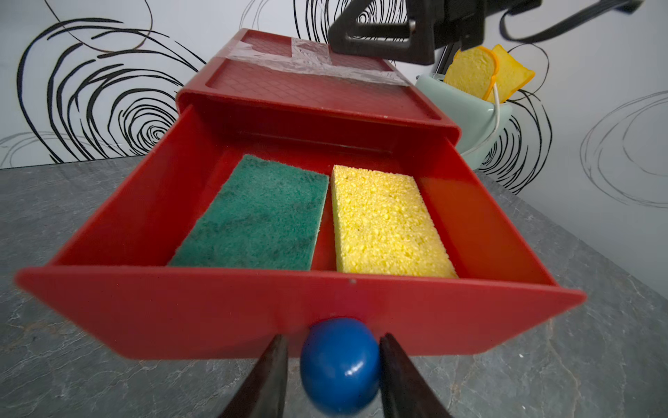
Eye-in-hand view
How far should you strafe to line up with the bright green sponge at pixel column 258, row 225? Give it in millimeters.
45 to the left

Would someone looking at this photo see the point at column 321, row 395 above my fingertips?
no

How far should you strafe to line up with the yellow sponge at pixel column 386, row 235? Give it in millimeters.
35 to the right

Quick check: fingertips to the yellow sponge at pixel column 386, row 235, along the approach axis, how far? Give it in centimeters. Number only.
6.6

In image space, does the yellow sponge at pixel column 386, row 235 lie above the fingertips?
yes

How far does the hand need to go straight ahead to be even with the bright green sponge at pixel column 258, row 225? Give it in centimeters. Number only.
6.2

